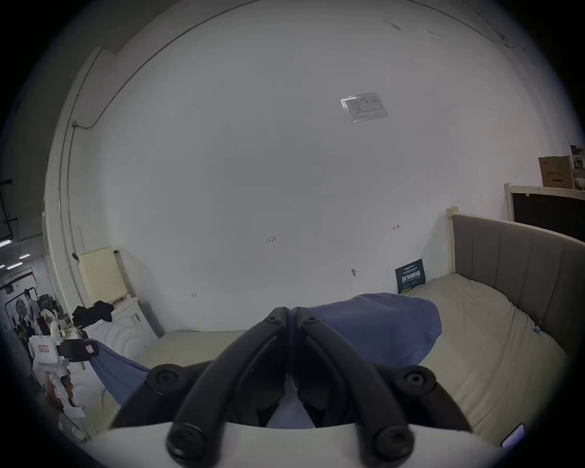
Depth estimate for the point at (286,249), please.
Options: 833 mm | 467 mm
Answer: 833 mm
Say the depth of the point at (378,242).
Options: 1648 mm | 3505 mm | 775 mm | 7455 mm
Answer: 775 mm
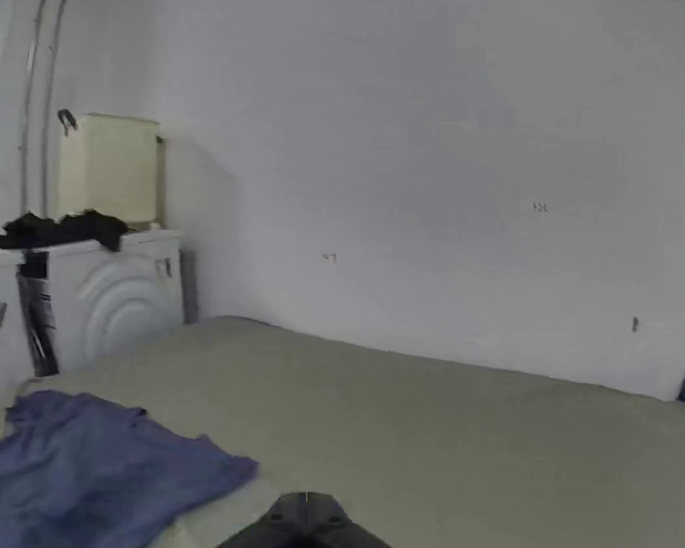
Depth estimate for the point at (157,59), please.
Options: 2898 mm | 1449 mm
Answer: 1449 mm
Say the depth of the point at (359,77).
Options: 1102 mm | 2223 mm
Answer: 1102 mm
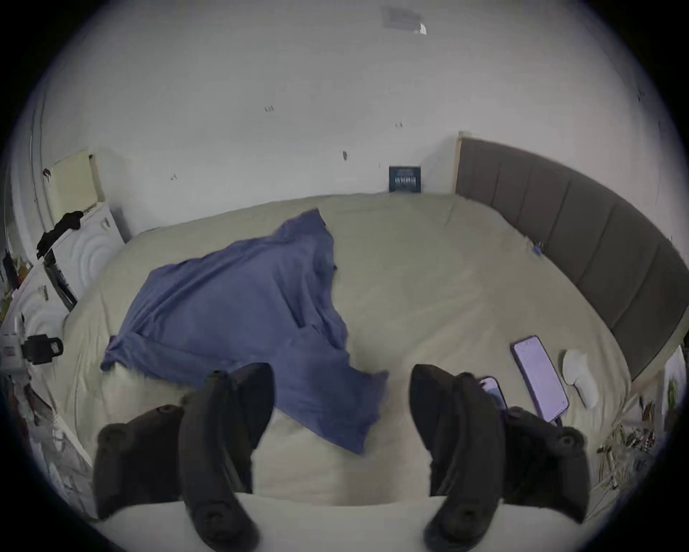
Depth estimate for the point at (249,229), please.
Options: 677 mm | 379 mm | 1212 mm
Answer: 677 mm
Say the depth of the point at (266,321).
Options: 673 mm | 342 mm
Answer: 342 mm
